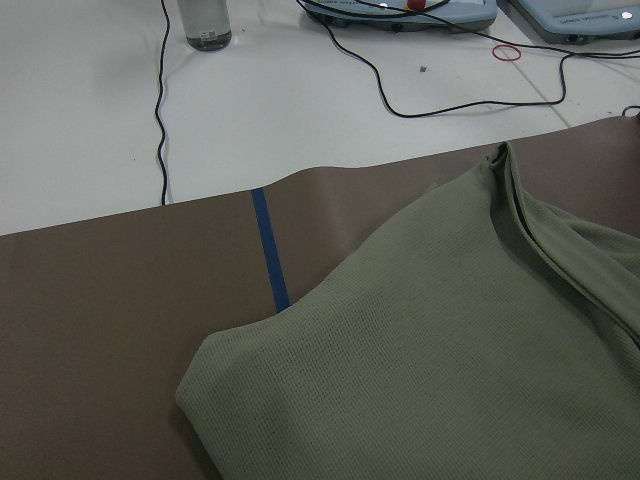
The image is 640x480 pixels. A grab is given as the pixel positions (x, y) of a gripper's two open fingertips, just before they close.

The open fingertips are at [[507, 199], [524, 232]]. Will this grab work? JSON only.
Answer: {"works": false, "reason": "too_narrow"}

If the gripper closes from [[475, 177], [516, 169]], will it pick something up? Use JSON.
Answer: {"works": true}

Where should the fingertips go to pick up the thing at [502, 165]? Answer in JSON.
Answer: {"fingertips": [[488, 207], [530, 199]]}

